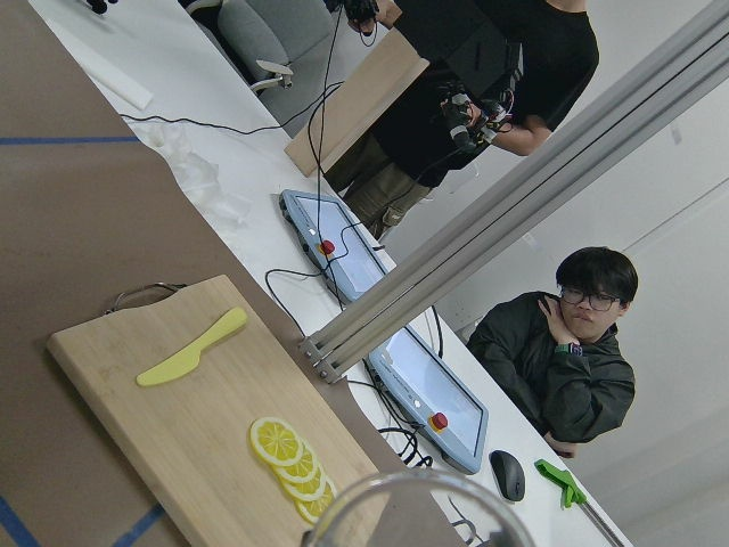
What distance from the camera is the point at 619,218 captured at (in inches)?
90.38

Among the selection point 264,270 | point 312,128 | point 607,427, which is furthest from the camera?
point 607,427

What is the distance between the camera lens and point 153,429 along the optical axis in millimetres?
454

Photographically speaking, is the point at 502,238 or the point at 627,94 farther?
the point at 502,238

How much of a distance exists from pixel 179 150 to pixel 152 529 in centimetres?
62.9

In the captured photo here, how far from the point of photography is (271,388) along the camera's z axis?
0.587 metres

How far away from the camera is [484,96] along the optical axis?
1143 mm

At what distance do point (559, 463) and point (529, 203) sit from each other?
1012 millimetres

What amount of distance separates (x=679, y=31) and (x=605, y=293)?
1.037m

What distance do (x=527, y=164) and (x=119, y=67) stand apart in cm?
84.7

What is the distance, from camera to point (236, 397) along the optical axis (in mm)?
542

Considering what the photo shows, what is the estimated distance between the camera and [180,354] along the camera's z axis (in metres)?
0.520

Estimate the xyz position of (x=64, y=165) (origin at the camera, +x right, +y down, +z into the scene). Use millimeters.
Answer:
(-343, -120, 598)

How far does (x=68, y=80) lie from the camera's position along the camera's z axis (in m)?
0.701

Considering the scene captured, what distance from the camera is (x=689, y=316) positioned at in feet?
7.494

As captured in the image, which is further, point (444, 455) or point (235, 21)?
point (235, 21)

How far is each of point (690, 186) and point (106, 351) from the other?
2353mm

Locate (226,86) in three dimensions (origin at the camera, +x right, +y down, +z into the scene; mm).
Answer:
(-350, -464, 1317)

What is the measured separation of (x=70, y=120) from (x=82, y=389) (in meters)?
0.380

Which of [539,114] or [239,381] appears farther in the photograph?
[539,114]

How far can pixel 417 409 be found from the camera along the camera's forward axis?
0.953 metres

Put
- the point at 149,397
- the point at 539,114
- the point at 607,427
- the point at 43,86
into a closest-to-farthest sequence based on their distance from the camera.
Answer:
the point at 149,397
the point at 43,86
the point at 607,427
the point at 539,114

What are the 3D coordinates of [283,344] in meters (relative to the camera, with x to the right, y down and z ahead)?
(-0.105, 0.092, 0.663)
